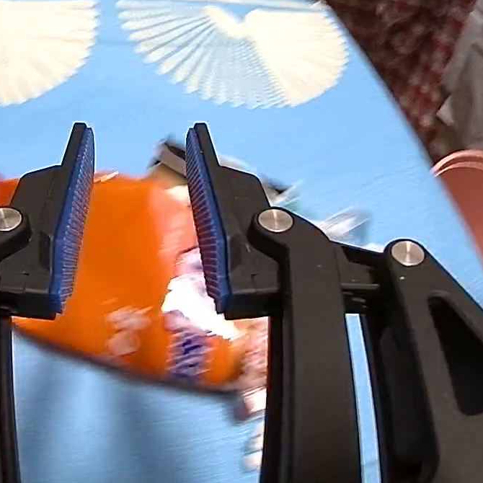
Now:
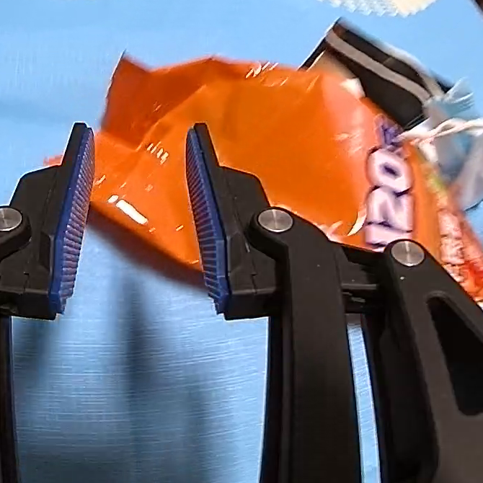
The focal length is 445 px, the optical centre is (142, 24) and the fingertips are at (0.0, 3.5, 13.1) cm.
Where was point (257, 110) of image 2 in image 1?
[102, 213]
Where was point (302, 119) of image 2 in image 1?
[128, 223]
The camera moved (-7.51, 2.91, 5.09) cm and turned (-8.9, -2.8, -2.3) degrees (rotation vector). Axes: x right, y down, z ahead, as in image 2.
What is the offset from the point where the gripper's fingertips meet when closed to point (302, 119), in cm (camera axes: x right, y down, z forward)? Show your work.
Match in image 1: (128, 223)
Lens distortion: too large to triangulate
Depth ≈ 19.8 cm
Right of the camera ≈ 7.6 cm
Down from the camera ≈ 4.5 cm
From the fingertips = (right, down, depth) − fingertips = (7.6, 4.5, 19.8) − (0.0, 3.5, 13.1) = (7.6, 1.0, 6.7) cm
Between the fingers? no
